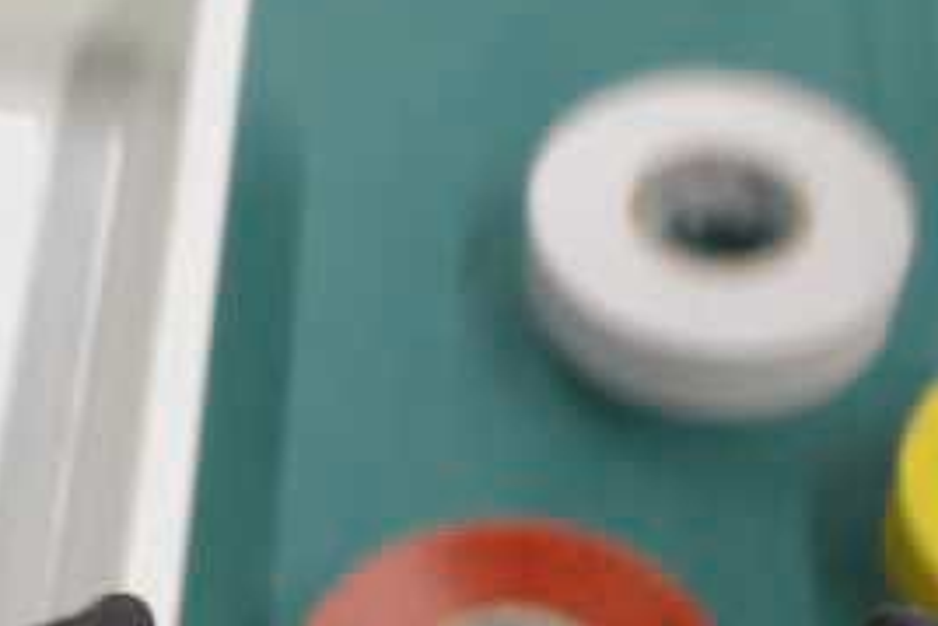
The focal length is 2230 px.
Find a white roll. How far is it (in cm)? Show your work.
Pixel: (715, 215)
Opposite edges: (530, 244), (911, 244)
Size in the image = 911 - 530 = 381 px
Real size ≈ 7.5 cm
Depth = focal length * real size / size in the image = 2230 * 7.5 / 381 = 43.9 cm
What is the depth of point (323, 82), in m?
0.49
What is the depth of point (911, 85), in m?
0.50
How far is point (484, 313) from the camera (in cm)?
44.9
